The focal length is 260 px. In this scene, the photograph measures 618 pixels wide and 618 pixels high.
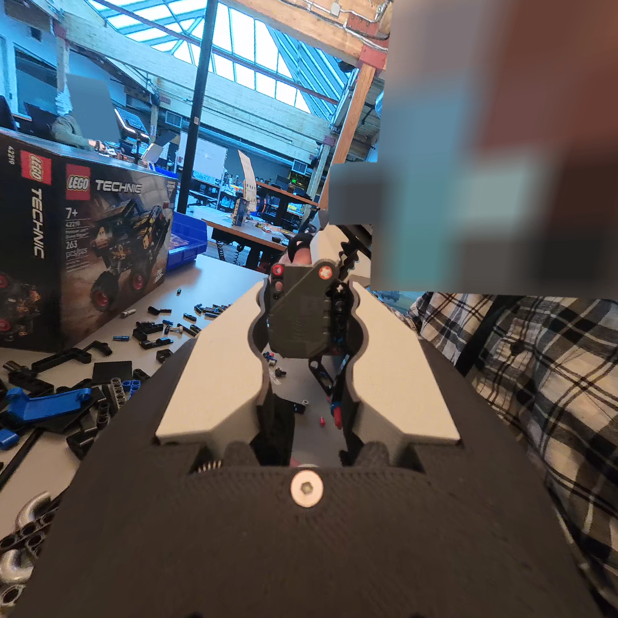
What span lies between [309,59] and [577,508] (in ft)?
22.129

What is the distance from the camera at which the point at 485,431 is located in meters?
0.063

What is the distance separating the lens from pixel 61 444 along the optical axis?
19.2 cm

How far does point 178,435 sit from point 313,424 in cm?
25.5

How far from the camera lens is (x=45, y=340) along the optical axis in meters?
0.258

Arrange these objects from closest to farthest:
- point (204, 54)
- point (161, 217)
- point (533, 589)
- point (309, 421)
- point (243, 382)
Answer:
point (533, 589) < point (243, 382) < point (309, 421) < point (161, 217) < point (204, 54)

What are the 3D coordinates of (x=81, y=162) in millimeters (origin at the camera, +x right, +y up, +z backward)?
(-199, 129, -227)

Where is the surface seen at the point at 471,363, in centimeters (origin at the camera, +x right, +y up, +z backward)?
(17.8, -6.0, -28.3)

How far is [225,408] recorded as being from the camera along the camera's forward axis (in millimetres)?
68

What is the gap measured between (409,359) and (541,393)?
204 mm

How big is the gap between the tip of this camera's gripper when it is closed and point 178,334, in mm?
286

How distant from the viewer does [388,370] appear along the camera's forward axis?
0.079 meters

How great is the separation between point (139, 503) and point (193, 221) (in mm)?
727

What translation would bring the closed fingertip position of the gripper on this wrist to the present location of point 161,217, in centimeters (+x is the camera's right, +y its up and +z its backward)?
(-23.4, 13.0, -26.0)

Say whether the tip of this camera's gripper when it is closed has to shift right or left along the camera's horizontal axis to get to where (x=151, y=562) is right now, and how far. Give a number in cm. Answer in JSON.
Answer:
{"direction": "left", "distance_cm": 2.5}

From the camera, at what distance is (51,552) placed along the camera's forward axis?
0.045m

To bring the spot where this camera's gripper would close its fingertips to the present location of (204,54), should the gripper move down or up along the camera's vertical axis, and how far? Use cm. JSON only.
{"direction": "up", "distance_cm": 120.7}

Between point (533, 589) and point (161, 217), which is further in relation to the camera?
point (161, 217)

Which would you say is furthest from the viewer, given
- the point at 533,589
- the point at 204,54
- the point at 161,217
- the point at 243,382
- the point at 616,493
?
the point at 204,54

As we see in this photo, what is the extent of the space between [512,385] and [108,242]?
445 millimetres

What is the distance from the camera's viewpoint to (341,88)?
4945 mm

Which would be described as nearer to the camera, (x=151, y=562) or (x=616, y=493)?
(x=151, y=562)

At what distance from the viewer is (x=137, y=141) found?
2.463 metres

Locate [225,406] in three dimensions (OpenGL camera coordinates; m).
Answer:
(-0.022, -0.026, -0.068)

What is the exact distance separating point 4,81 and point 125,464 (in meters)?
8.275

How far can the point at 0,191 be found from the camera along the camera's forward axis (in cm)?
20.6

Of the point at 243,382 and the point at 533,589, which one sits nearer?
the point at 533,589
